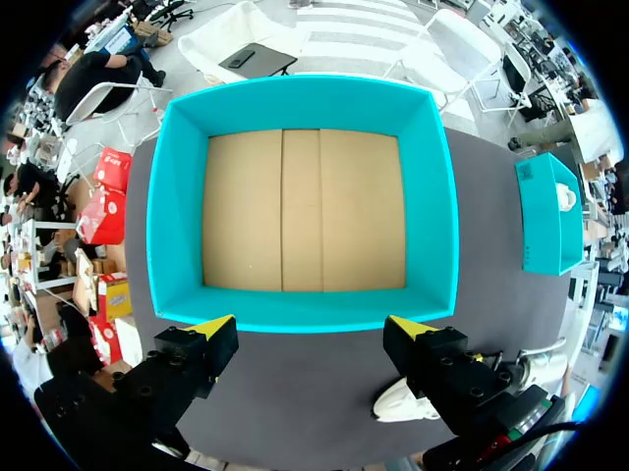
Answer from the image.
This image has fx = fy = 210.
Which object lies further away from the lens, the spot at (257, 100) or the spot at (483, 311)?
=> spot at (483, 311)
how far behind the spot at (219, 356), depth-wise, is the spot at (309, 298)? Measure in cm.
=> 21.3
What is the distance between the camera and the spot at (248, 255)? Measure in cm.
=> 33.0
please estimate depth for the spot at (395, 205)
Measure in cm.
=> 33.5
What's the depth to the spot at (205, 402)? Measure in cm.
=> 33.8
Estimate the true distance between the spot at (205, 402) and the spot at (309, 298). Measure in cm.
=> 40.3
Not the pixel distance, the real one: how far is the spot at (248, 255) from the spot at (257, 100)? Measure in cm.
=> 24.3
Distance between the spot at (219, 356) and the spot at (483, 311) please
Measure in cm.
=> 52.7
